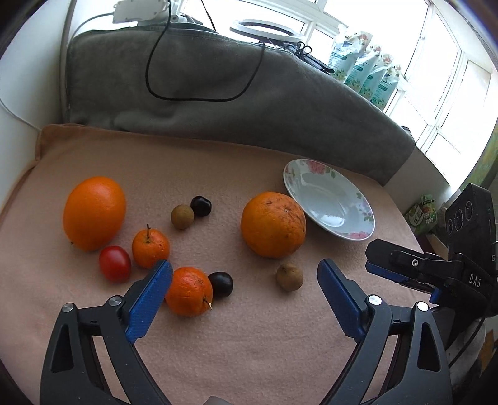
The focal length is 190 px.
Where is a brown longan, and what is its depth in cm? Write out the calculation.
Location: (289, 276)
Edges: (279, 286), (299, 267)
Apparent span = sqrt((299 - 279)^2 + (286 - 267)^2) = 28 px
Real span: about 2.7 cm
Depth = focal length * real span / apparent span = 190 * 2.7 / 28 = 18.3 cm
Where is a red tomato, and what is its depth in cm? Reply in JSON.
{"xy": [114, 264], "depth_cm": 12.9}
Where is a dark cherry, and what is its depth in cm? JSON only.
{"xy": [220, 283], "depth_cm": 15.5}
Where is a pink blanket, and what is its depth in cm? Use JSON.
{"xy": [249, 336], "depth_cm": 13.9}
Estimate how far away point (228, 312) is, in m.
0.152
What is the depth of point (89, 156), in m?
0.217
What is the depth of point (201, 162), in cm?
28.2
